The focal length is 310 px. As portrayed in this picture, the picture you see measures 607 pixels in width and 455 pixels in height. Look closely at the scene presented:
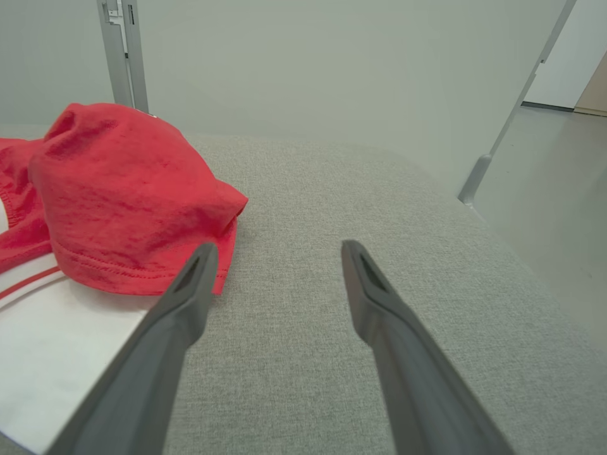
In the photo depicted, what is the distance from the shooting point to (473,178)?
101.6 centimetres

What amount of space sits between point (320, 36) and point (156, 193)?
659 millimetres

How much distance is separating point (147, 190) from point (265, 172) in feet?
0.628

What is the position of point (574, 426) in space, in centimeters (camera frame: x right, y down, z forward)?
(17.5, 12.9, 21.1)

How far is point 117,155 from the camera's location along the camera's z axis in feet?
0.614

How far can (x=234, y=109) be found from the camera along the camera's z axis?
2.475 ft

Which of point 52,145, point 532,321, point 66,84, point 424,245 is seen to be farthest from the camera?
point 66,84

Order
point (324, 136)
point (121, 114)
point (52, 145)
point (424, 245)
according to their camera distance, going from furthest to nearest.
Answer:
point (324, 136) → point (424, 245) → point (121, 114) → point (52, 145)

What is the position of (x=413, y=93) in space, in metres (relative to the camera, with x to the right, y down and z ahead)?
(0.278, -0.342, 0.823)

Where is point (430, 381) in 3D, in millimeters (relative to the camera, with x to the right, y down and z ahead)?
(25, 31, 65)

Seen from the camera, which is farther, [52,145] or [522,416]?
[522,416]

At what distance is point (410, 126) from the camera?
2.878ft

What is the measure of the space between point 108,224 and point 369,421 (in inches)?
7.60

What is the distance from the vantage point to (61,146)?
0.170 m

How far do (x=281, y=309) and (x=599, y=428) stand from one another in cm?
22.4

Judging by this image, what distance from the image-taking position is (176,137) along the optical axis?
0.230 m

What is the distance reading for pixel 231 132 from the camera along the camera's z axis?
78.6cm

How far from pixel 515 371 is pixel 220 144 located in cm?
39.2

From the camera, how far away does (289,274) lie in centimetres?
24.7

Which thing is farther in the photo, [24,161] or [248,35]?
[248,35]

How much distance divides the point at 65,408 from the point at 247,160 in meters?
0.307

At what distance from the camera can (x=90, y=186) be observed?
0.173m

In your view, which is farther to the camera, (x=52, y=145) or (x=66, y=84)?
(x=66, y=84)
